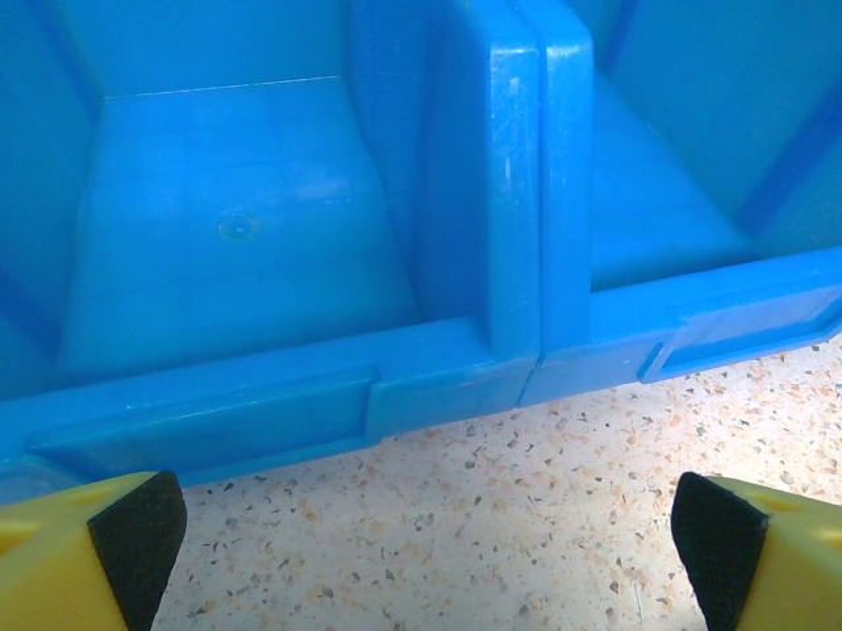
Along the viewing direction, how far away is the blue tray near column 311, row 229?
(1) 21.7 cm (2) 33.1 cm
=> (1) 21.7 cm
If the end effector should aim straight at the blue tray near column 311, row 229, what in-plane move is needed?
(1) 5.0 cm right, 0.6 cm up (2) 5.0 cm left, 0.6 cm up
=> (2) 5.0 cm left, 0.6 cm up
